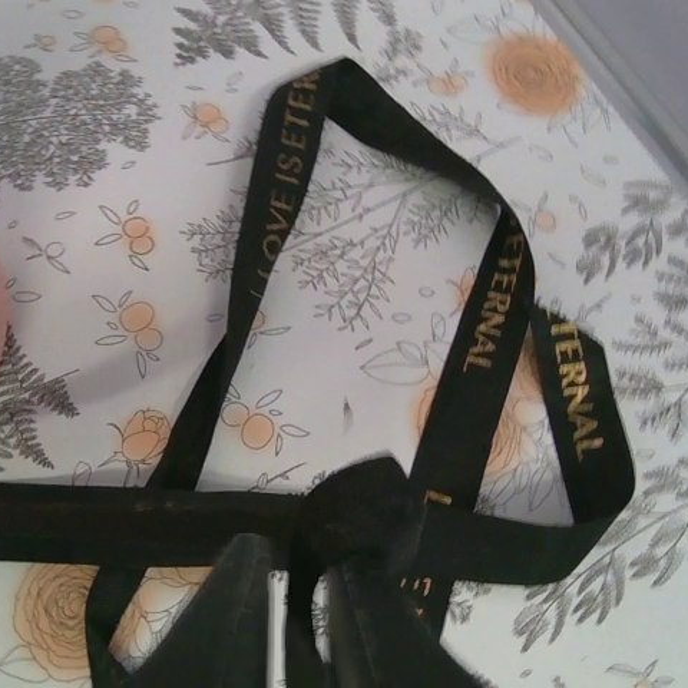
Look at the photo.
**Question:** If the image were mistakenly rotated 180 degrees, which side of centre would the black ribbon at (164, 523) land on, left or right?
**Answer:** right

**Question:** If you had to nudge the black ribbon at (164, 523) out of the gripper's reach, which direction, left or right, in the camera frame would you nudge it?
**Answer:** left

